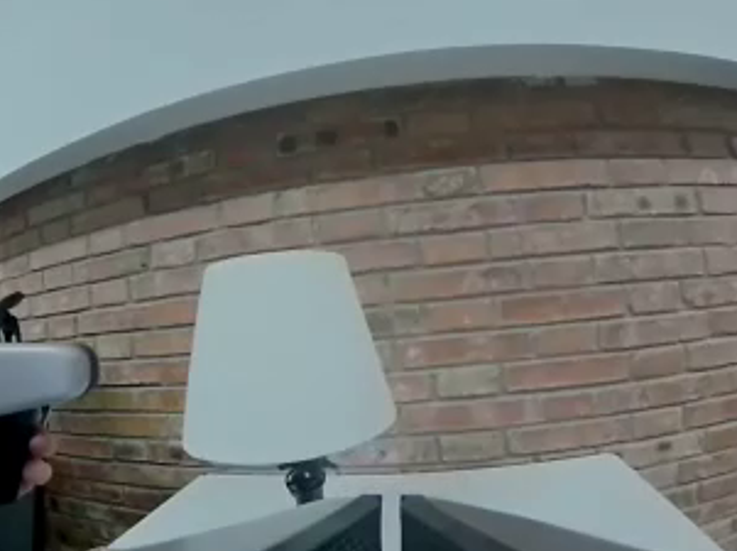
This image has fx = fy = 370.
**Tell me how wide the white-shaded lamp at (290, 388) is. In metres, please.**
The width across the white-shaded lamp at (290, 388) works out to 0.175 m.

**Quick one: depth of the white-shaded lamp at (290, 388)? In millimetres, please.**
From the lens, the white-shaded lamp at (290, 388) is about 283 mm away.

